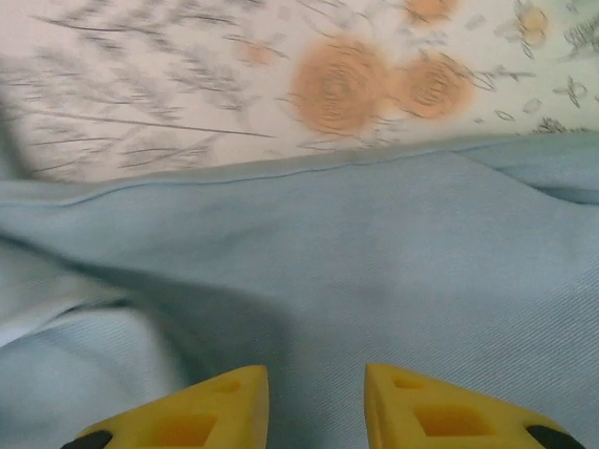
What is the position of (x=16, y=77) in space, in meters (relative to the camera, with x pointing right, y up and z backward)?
(-0.146, 0.076, -0.213)

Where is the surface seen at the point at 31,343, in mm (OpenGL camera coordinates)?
(-105, -47, -161)

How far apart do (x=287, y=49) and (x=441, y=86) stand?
0.072 m

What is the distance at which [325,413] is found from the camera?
0.546ft

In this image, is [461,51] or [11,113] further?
[11,113]

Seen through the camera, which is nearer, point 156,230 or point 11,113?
point 156,230

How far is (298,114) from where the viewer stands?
0.628 feet

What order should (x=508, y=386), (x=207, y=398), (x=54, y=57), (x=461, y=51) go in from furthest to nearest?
(x=54, y=57)
(x=461, y=51)
(x=508, y=386)
(x=207, y=398)

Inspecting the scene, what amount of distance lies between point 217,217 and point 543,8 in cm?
16.9

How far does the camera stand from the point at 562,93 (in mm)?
174

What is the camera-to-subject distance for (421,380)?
8.0cm

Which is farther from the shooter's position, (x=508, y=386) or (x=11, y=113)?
(x=11, y=113)

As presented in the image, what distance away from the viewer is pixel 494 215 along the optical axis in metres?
0.165

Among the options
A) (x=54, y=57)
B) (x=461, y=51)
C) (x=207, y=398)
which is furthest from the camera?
(x=54, y=57)

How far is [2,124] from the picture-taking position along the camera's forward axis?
0.213 m

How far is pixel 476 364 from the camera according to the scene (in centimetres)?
16.2

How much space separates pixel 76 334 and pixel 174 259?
1.83 inches

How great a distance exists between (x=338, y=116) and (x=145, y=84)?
0.096 meters

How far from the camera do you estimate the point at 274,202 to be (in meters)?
0.179

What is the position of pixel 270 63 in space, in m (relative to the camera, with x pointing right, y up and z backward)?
(-0.014, 0.076, -0.193)

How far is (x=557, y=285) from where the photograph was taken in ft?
0.525

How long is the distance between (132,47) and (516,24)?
180mm
